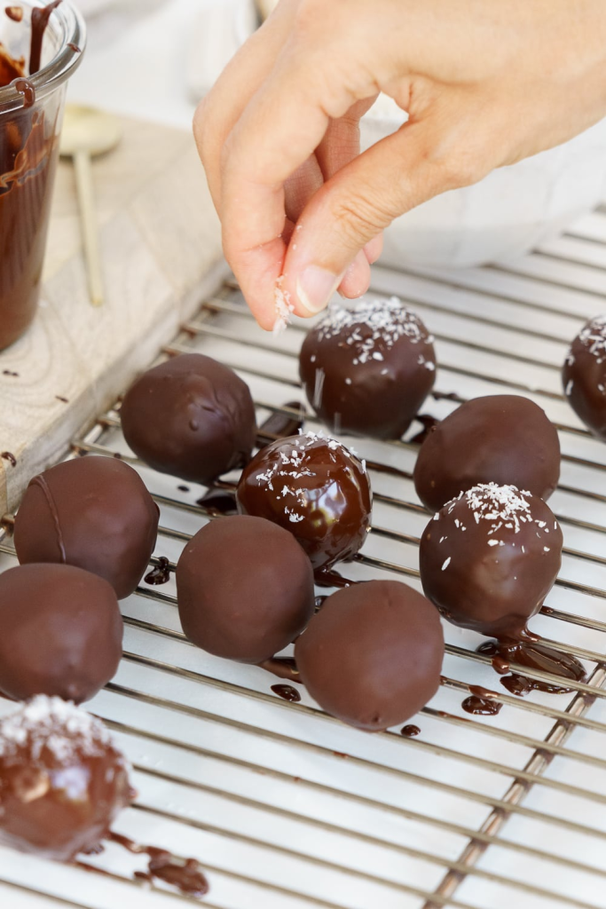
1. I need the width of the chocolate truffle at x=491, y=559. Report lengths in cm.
Probably around 3.2 cm.
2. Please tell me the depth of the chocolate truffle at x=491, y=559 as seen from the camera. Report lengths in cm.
The depth is 34.2 cm.
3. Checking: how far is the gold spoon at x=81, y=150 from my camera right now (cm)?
It's about 48.5 cm away.
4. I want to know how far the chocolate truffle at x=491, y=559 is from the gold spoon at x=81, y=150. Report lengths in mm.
213 mm or so.
